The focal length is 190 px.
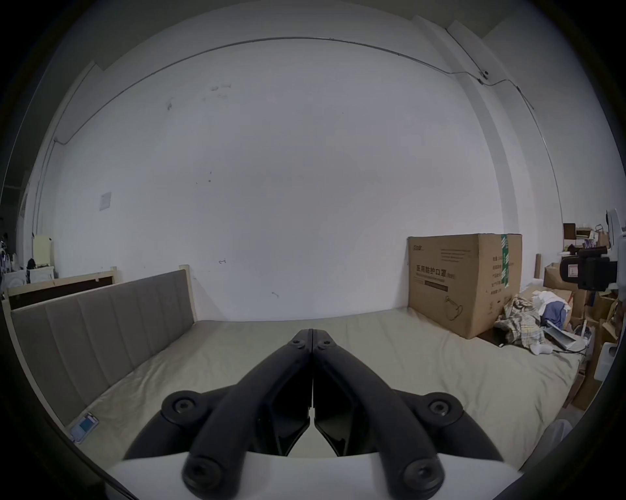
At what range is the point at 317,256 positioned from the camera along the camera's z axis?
3.713 feet

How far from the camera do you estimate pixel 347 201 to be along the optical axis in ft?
3.72

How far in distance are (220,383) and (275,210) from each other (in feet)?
3.12

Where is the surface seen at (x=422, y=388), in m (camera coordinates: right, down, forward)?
(0.341, 0.435, 0.408)

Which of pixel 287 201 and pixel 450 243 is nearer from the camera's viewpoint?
pixel 450 243

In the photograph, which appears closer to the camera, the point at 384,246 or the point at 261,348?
the point at 261,348

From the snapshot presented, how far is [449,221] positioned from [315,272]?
112.4cm

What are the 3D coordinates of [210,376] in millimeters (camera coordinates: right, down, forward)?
(-380, 467, 509)

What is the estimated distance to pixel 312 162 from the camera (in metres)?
1.11

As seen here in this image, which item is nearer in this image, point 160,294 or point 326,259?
point 160,294

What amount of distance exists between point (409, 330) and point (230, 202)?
1280 mm

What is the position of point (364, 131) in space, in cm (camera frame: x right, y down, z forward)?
(36.7, -85.8, 112.3)

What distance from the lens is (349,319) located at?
42.32 inches

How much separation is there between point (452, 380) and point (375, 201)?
1.06 meters

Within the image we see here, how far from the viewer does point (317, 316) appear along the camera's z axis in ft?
3.75

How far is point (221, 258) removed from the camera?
1.09 metres

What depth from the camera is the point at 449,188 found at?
3.896ft

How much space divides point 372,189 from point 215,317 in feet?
4.46

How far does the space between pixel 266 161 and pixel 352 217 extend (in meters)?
0.67

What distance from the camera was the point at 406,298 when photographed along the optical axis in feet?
3.91

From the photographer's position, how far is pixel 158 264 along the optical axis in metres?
1.04
